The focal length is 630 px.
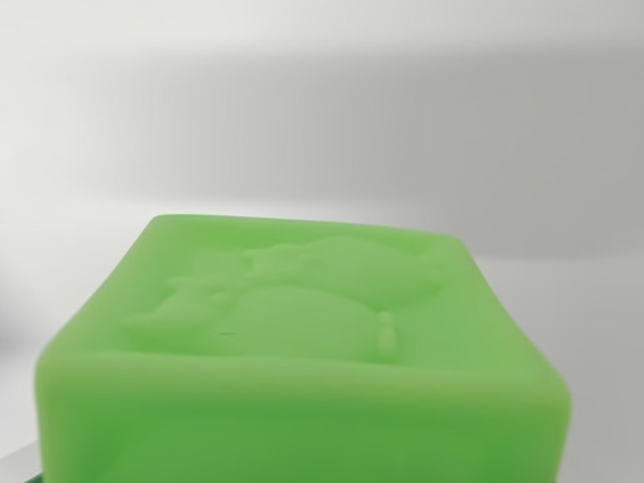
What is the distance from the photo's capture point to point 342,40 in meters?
0.194

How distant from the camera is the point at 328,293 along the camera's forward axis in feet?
0.274

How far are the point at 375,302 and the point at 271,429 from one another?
0.024m

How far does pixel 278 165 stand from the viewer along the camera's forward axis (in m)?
0.206

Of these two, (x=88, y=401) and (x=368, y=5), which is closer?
(x=88, y=401)

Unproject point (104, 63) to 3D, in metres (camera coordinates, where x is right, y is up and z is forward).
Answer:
(-0.068, 0.055, 0.196)

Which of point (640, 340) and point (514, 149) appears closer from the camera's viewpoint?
point (514, 149)

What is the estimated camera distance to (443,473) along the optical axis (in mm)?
70

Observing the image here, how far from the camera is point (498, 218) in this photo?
0.212 m

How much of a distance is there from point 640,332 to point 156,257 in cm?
19.3

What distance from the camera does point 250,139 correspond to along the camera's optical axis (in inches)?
8.00

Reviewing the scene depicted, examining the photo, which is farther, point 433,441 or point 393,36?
point 393,36

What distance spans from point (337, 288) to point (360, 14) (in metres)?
0.131

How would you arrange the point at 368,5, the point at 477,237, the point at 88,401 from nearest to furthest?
the point at 88,401 → the point at 368,5 → the point at 477,237

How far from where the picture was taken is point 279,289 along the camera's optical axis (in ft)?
0.271

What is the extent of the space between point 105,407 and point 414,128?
15.5 centimetres

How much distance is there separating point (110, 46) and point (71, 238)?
6.5 cm

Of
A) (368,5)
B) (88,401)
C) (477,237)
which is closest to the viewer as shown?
(88,401)

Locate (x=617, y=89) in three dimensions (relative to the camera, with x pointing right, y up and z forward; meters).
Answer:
(0.092, 0.047, 0.199)

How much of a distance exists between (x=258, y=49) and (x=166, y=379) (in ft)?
0.488

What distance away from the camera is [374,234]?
10.3 centimetres

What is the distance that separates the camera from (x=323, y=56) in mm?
196

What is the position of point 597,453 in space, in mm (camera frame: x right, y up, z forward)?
(102, -78, 239)
